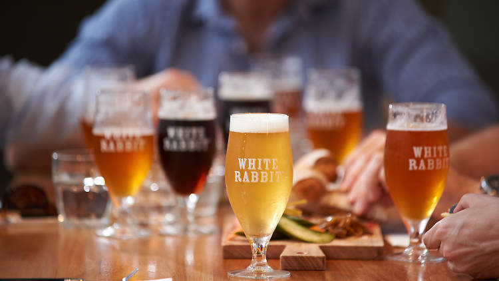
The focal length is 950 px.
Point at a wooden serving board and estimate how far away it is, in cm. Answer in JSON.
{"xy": [304, 250], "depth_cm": 109.9}
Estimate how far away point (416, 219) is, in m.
1.133
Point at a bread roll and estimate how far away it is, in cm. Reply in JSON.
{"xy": [308, 188], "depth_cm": 129.8}
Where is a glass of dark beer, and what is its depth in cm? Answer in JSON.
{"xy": [187, 150], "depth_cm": 125.9}
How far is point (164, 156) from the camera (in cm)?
126.7
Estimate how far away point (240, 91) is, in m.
1.497
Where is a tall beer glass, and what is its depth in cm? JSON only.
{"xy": [259, 181], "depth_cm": 104.8}
